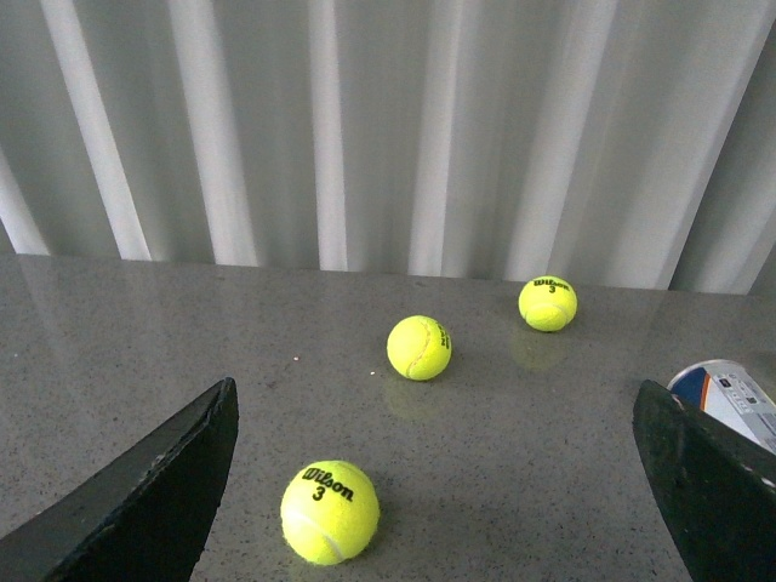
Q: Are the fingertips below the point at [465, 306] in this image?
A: yes
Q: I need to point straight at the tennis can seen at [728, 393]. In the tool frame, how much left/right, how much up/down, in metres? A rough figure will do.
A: 0.26 metres right / 0.19 metres down
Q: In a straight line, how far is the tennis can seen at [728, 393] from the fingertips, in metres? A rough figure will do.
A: 0.39 metres
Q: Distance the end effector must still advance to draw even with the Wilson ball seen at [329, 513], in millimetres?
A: 125 millimetres
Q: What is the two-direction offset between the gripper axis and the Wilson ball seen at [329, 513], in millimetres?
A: 47 millimetres left / 210 millimetres down
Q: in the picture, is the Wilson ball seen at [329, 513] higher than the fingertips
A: no
